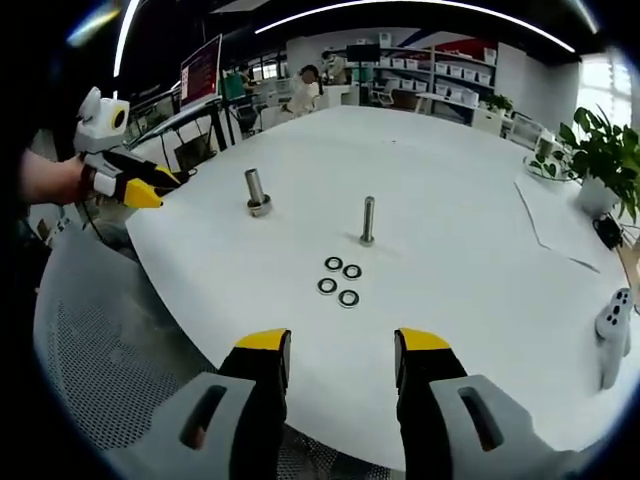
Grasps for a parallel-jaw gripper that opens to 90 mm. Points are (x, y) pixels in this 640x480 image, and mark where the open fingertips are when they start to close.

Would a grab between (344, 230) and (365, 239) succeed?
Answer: No

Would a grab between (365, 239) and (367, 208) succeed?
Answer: Yes

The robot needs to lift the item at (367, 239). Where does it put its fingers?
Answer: [[354, 224], [380, 220]]

